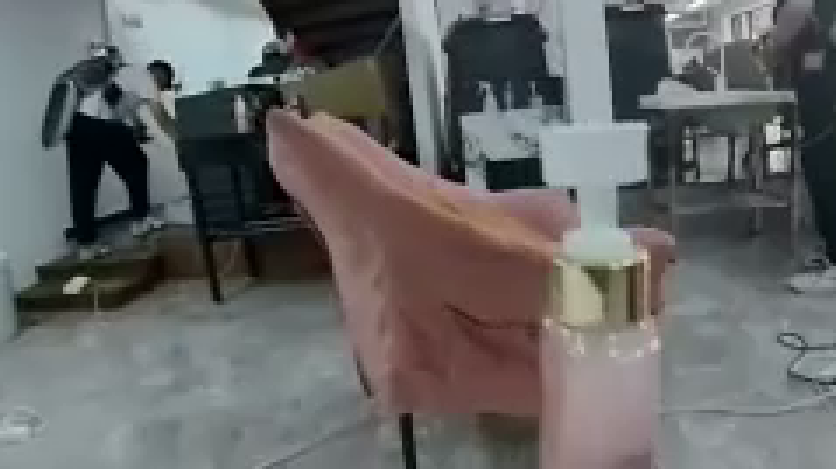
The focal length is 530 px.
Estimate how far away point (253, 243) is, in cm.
317.0
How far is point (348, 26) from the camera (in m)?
4.206
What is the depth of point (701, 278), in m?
2.229
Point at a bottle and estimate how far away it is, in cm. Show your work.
Position in the image: (603, 341)
Edges: (543, 413), (655, 413)
Apparent size = 655 − 543 = 112 px
Actual size ≈ 4.1 cm
Distance = focal length × actual size / apparent size = 530 × 4.1 / 112 = 19.4 cm
